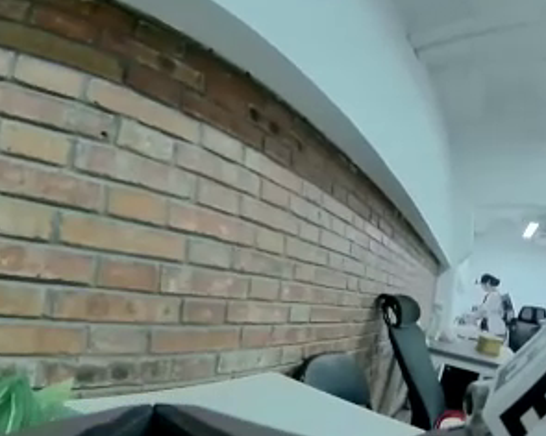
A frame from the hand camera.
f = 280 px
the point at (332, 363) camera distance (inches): 33
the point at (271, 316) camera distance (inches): 27
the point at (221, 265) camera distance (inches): 22
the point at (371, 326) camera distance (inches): 51
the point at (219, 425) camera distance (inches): 3
